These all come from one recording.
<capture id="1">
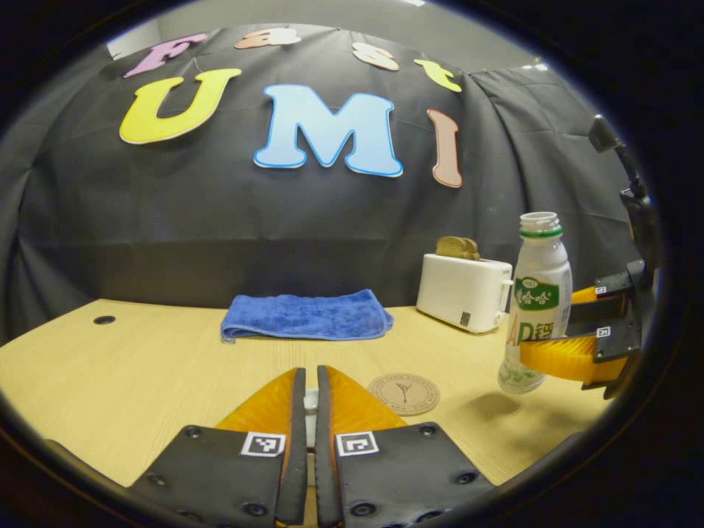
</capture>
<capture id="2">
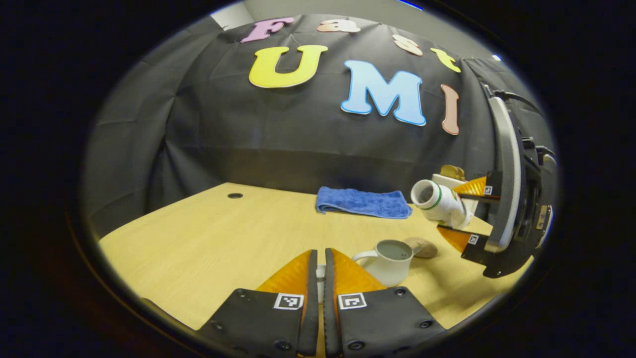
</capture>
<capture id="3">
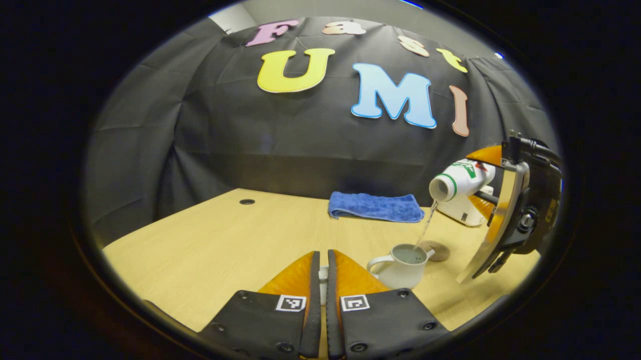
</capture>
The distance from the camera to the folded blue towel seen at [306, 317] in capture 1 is 46.8cm.
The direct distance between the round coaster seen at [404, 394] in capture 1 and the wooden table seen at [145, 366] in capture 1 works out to 37.8cm.
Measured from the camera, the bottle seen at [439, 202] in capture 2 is 17.6cm away.
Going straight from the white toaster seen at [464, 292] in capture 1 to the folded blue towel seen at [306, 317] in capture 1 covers 35.7cm.
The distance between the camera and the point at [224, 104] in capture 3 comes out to 56.2cm.
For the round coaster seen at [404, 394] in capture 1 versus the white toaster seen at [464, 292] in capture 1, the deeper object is the white toaster.
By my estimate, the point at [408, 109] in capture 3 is 54.1cm from the camera.
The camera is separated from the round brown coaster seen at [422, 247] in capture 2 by 28.8cm.
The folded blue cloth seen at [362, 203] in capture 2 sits 54.0cm from the camera.
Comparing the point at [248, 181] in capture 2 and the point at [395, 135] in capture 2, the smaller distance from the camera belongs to the point at [395, 135] in capture 2.
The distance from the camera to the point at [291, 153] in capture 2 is 62.4cm.
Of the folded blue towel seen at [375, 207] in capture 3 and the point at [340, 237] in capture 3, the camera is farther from the folded blue towel seen at [375, 207] in capture 3.
